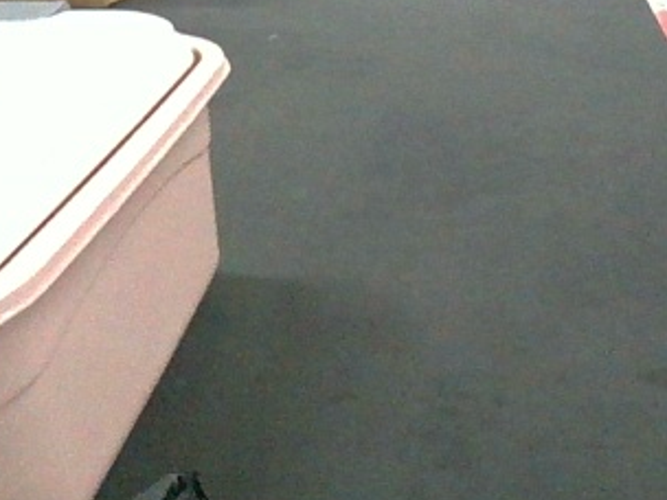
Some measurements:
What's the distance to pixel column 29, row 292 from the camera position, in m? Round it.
Close to 0.31 metres.
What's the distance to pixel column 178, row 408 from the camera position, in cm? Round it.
Pixel column 178, row 408 sits about 47 centimetres away.
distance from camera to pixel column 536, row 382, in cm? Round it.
47 centimetres or so.
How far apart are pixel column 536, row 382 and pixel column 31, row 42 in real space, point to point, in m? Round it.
0.32 metres
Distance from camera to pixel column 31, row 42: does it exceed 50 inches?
No.
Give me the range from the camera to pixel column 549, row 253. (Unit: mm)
598 millimetres from the camera.
